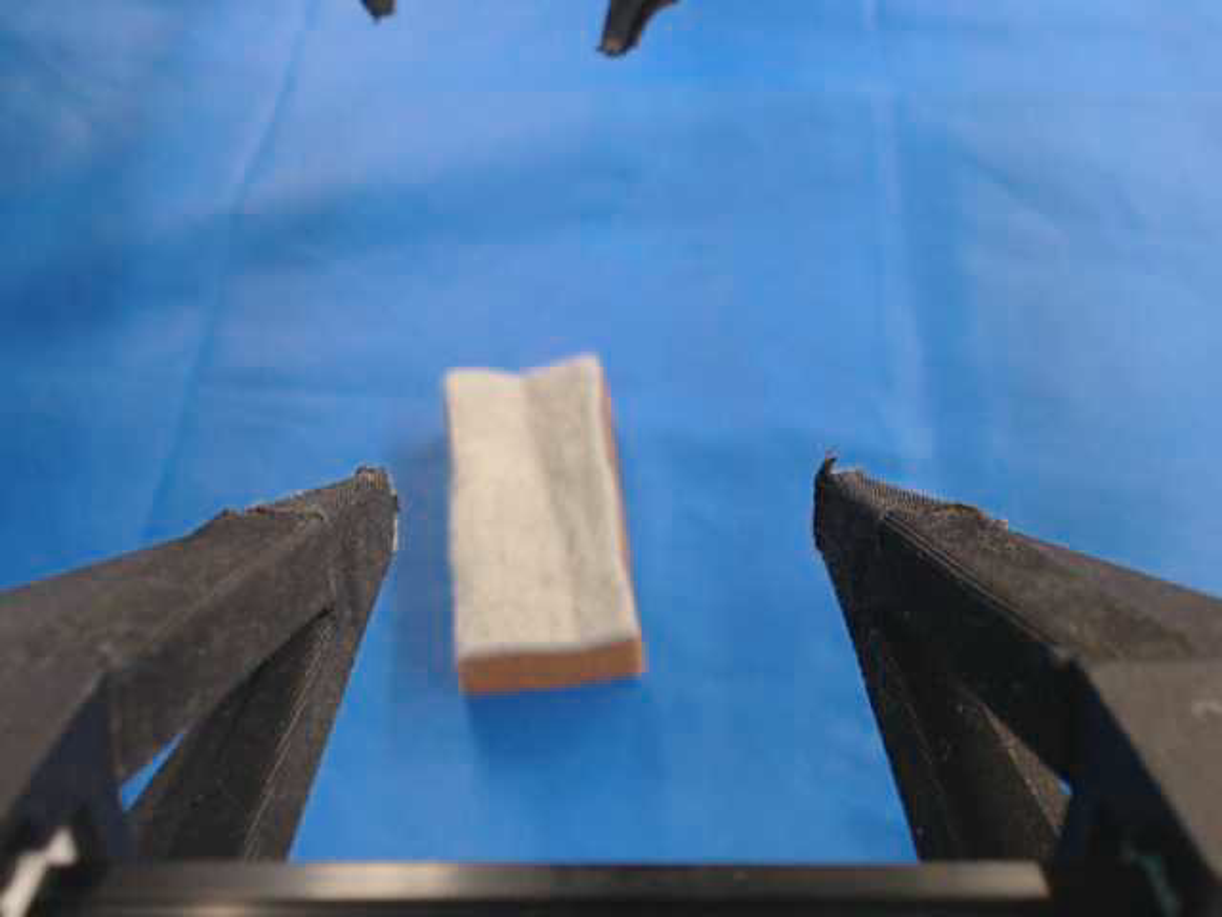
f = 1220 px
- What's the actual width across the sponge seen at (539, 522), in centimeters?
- 5.2 centimeters or so.
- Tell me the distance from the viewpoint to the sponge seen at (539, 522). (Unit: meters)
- 0.365 meters or so.
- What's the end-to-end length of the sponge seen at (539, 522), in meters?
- It measures roughly 0.103 meters.
